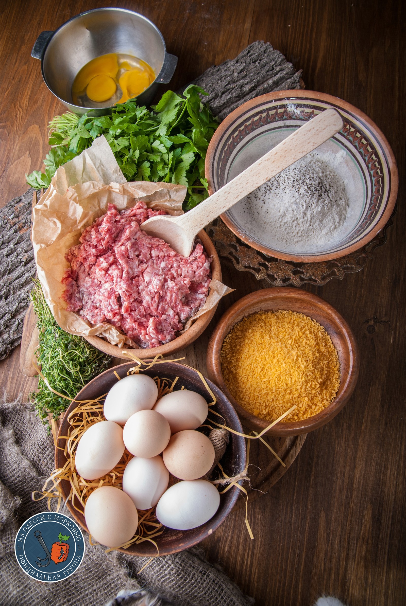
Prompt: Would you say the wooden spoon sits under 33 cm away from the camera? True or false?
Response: False.

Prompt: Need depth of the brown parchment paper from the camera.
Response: 49.6 cm.

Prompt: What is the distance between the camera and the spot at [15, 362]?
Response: 57.1 cm.

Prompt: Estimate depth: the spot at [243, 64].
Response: 58.1 cm.

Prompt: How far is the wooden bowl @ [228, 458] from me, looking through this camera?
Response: 46.8 cm.

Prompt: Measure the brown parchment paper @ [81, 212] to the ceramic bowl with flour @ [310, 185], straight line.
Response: 23.2 cm.

